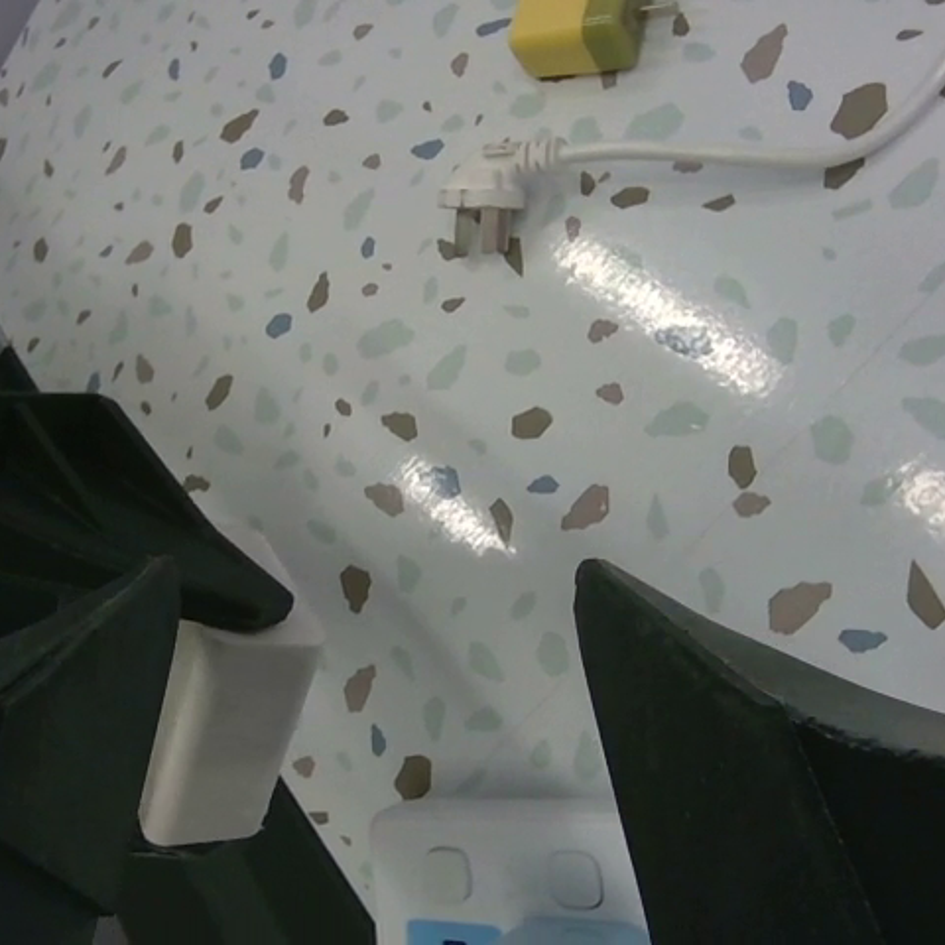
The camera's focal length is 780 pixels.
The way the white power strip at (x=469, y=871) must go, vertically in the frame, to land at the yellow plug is up.
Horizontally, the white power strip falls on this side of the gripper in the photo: right
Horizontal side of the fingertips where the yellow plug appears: right
